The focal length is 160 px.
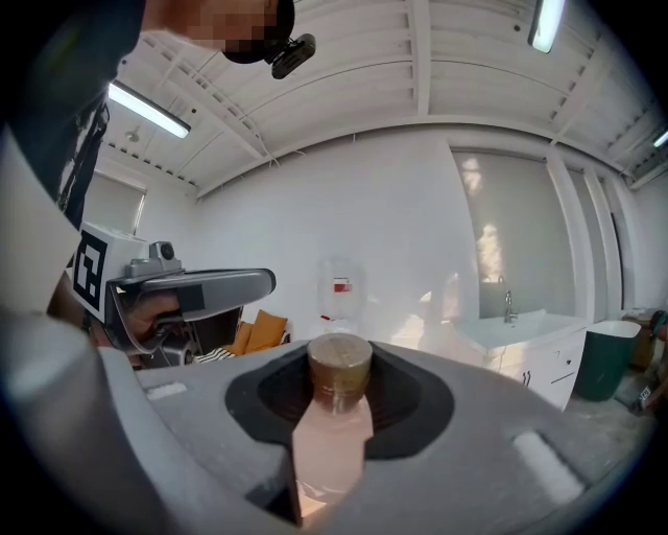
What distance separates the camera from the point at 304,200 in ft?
5.409

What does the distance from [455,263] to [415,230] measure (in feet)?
1.430

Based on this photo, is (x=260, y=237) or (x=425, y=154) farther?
(x=260, y=237)

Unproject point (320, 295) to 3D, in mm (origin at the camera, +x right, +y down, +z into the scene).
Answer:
(-129, 249, 1180)

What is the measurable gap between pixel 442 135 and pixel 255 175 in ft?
8.254

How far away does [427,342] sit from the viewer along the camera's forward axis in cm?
110.5

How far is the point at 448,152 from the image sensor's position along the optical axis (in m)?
1.207

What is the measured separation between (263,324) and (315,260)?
2.790ft

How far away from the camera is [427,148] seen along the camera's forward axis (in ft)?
4.201

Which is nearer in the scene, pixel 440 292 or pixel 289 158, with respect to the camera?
pixel 440 292

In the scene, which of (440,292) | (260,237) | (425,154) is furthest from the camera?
(260,237)

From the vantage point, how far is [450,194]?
46.35 inches

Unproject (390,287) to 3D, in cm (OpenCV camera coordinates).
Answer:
(44.4, 21.1, 126.2)

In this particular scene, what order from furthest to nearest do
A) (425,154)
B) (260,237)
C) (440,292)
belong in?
(260,237) > (425,154) > (440,292)

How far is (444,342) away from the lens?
3.478 feet

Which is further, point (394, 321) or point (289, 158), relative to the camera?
point (289, 158)

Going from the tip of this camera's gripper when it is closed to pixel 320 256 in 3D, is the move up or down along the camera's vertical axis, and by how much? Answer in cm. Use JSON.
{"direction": "up", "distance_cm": 11.2}

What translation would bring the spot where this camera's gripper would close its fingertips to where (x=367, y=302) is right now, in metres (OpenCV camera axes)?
(0.265, 0.288, 1.200)

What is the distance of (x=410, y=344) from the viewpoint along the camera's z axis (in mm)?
1147

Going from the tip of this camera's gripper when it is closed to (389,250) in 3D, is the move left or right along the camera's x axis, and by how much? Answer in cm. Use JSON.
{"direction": "right", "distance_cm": 45.3}

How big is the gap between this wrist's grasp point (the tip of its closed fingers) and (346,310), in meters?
1.110

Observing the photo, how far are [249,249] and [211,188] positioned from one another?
5.506 ft

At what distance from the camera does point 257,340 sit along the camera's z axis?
1.375m

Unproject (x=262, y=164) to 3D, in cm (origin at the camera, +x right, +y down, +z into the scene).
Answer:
(-114.0, -148.6, 201.8)

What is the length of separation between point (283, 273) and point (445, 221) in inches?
64.36

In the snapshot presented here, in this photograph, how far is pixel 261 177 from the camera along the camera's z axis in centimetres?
197.2

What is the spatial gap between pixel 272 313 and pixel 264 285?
5.526 feet
